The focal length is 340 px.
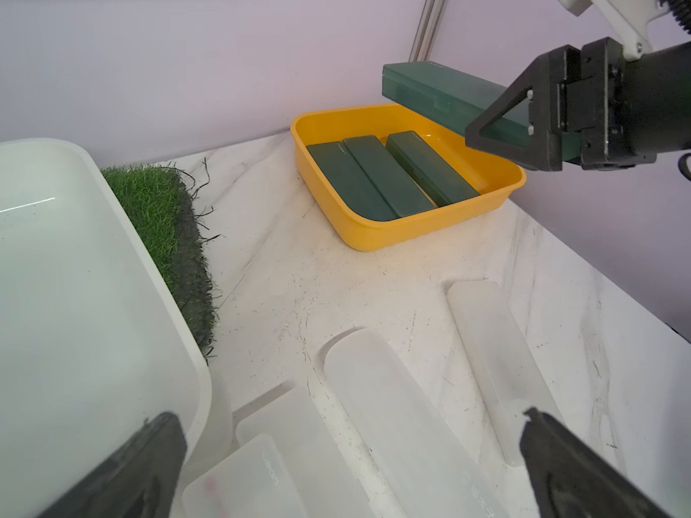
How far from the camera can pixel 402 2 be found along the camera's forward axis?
0.616 m

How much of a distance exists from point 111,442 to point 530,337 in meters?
0.459

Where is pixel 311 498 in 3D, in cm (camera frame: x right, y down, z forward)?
(-2.8, 18.8, 30.3)

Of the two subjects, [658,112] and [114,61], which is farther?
[114,61]

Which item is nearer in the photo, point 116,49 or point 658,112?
point 658,112

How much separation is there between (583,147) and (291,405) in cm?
30.7

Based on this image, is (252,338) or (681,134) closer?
(681,134)

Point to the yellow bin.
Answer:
(406,235)

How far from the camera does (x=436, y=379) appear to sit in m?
0.390

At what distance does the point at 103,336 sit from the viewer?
0.331 m

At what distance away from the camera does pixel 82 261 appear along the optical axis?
368mm

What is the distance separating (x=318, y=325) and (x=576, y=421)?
12.20 inches

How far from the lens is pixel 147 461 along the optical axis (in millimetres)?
82

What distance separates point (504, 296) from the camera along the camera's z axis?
45.0 centimetres

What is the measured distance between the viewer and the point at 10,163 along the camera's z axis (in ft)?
1.162

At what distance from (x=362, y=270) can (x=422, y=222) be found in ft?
0.334

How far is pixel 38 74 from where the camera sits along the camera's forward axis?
392 millimetres

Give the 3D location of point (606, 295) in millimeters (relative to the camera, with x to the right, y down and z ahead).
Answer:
(408, 52, 524)
